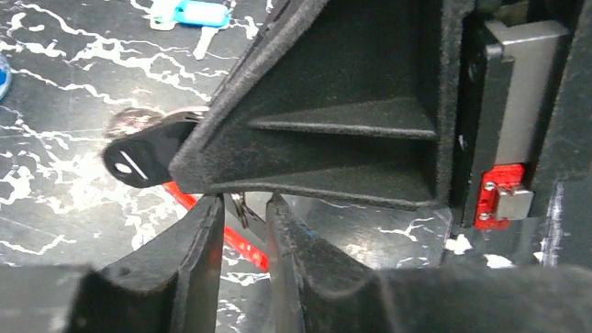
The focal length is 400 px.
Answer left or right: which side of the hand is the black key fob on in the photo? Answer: Left.
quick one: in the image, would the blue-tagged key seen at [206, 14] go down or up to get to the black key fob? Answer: Down.
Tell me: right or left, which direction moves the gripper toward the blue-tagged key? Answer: Left.
